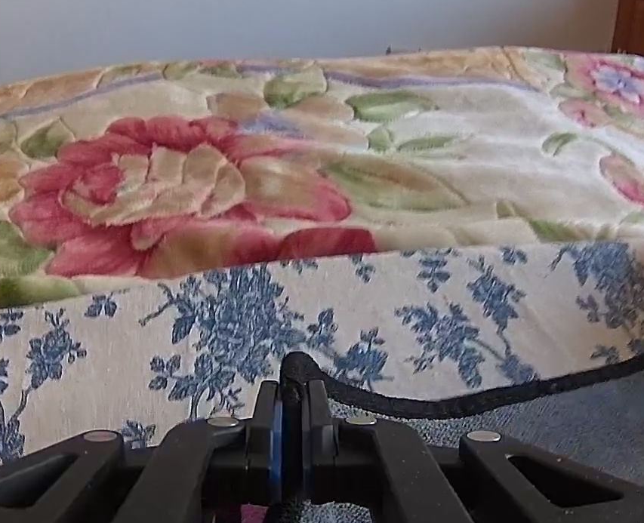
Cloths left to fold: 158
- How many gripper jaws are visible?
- There are two gripper jaws.
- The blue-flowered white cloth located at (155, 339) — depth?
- 26.3 centimetres
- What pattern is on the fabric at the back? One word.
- Floral
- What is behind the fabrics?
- There is a plain, pale wall behind the fabrics.
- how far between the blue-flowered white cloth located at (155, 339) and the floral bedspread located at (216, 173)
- 22.7 centimetres
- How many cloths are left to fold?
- 158 cloths
